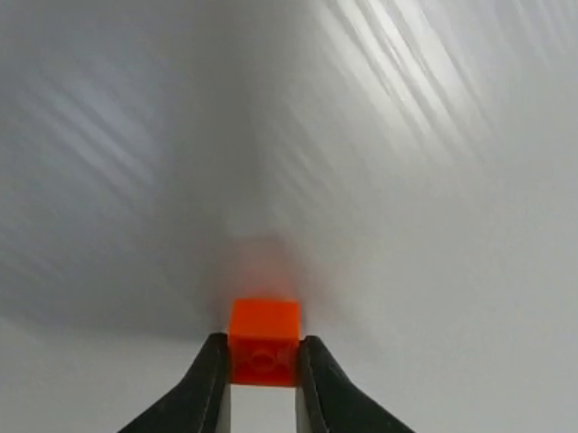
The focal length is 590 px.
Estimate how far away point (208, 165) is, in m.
0.126
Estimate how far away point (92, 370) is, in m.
0.161
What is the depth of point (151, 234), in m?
0.136
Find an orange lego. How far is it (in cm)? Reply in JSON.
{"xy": [262, 325], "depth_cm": 13.8}
